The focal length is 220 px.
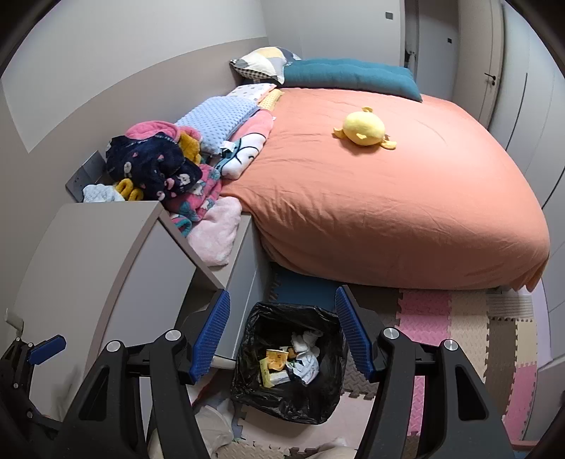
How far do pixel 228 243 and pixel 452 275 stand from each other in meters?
0.896

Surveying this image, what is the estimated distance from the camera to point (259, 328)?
72.4 centimetres

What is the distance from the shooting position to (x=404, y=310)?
83.4cm

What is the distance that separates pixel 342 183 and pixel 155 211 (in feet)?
1.889

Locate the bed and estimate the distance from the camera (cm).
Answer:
(388, 198), 63.5 cm

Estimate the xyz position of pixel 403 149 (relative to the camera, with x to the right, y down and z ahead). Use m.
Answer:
(0.525, -0.385, 0.782)

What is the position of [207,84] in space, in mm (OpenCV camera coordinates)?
(-462, -938, 1028)

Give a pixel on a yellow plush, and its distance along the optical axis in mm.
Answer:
[364, 129], 743 mm

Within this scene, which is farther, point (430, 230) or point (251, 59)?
point (251, 59)

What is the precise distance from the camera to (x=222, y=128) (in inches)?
28.91

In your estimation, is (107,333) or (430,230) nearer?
(107,333)

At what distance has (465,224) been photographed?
0.557 metres

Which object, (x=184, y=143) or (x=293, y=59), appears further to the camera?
(x=293, y=59)

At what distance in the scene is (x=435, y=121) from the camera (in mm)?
951

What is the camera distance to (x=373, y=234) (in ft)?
2.122

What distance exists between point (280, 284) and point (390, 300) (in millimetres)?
521

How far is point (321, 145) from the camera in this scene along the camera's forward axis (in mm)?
828

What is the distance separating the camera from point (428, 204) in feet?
1.981

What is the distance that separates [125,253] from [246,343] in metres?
0.551
